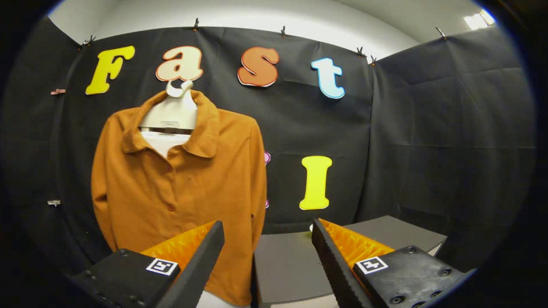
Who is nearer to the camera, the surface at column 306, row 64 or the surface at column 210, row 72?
The surface at column 210, row 72.
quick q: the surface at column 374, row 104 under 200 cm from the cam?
Yep.
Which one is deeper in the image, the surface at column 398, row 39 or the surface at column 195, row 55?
The surface at column 398, row 39.
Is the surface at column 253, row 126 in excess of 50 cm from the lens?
Nope.
